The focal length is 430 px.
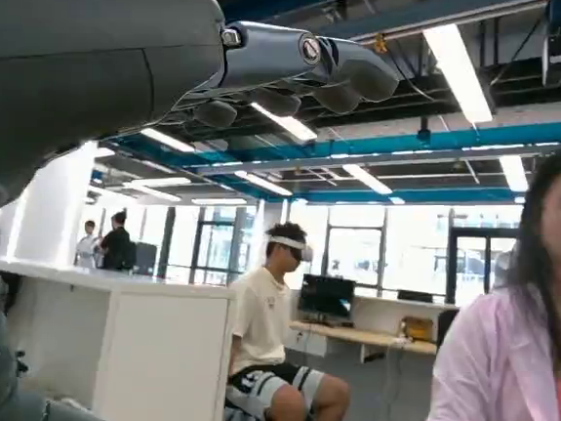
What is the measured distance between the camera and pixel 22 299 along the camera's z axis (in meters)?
0.93

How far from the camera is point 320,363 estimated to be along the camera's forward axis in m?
2.87

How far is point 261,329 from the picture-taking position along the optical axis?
6.838ft

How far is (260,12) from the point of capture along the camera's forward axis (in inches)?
110.38

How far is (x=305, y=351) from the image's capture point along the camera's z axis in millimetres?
2875
